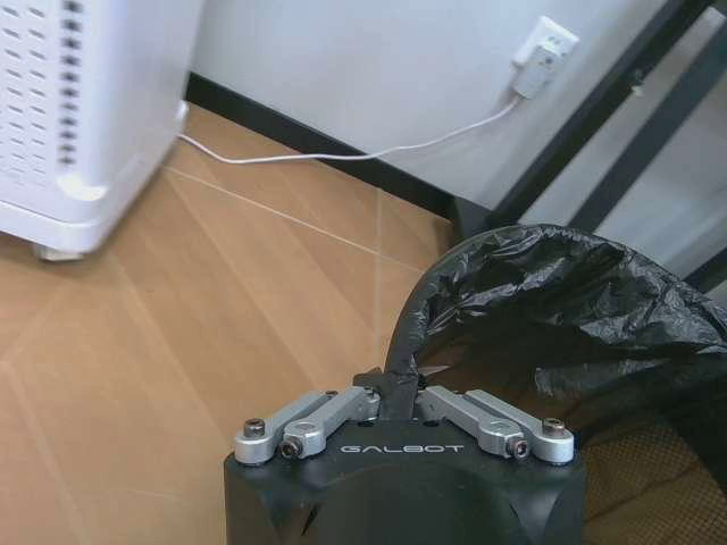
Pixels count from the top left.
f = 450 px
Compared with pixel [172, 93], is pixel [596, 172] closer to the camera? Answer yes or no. no
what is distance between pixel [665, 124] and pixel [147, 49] 64.1 centimeters
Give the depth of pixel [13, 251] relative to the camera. 51.3 centimeters
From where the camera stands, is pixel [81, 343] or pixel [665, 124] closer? pixel [81, 343]
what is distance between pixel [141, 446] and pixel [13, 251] 28.1 centimeters
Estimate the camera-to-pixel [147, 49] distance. 42.0 centimeters
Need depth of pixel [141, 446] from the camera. 43.9 centimeters
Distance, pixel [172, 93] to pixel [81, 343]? 32.8 centimeters
